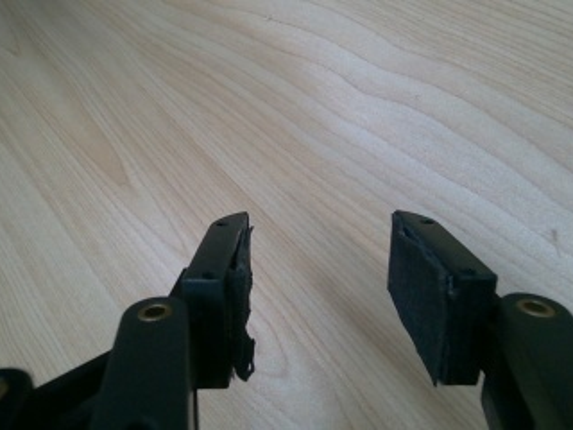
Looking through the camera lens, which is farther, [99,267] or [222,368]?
[99,267]

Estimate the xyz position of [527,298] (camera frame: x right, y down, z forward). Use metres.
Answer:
(0.044, 0.015, 0.070)

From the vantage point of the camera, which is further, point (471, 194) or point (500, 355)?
point (471, 194)

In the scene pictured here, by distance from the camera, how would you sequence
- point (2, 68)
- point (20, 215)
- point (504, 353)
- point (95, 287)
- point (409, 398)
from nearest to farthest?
1. point (504, 353)
2. point (409, 398)
3. point (95, 287)
4. point (20, 215)
5. point (2, 68)

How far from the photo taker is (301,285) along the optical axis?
0.154 meters

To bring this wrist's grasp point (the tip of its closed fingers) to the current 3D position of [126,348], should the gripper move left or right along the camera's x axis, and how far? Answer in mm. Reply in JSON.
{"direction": "left", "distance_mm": 34}

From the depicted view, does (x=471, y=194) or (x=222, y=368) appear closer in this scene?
(x=222, y=368)

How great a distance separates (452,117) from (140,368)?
152mm

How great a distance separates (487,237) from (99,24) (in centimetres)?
24.8

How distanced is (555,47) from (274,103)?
0.121 metres

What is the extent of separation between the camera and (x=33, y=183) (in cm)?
21.1

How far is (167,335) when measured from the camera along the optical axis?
0.062m

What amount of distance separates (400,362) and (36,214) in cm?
19.1

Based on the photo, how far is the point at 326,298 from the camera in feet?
0.494

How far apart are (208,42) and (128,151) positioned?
7.3 cm

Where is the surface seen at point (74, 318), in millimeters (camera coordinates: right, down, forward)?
(-97, 47, 177)

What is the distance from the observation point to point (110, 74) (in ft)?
0.730

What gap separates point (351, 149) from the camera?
168 mm

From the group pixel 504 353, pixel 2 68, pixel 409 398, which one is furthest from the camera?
pixel 2 68

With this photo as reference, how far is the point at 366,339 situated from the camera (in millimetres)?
142

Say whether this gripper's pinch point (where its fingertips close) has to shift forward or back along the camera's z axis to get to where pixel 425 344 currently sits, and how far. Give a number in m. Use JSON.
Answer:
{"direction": "back", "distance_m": 0.032}

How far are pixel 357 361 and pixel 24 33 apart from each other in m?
0.289

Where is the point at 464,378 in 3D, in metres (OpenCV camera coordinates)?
(0.034, 0.032, 0.074)

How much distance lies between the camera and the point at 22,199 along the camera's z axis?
0.210 m

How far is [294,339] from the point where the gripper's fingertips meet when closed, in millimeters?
55

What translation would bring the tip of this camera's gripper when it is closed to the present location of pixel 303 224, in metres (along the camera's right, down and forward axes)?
(-0.002, -0.002, 0.050)

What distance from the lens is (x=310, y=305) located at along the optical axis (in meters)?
0.151
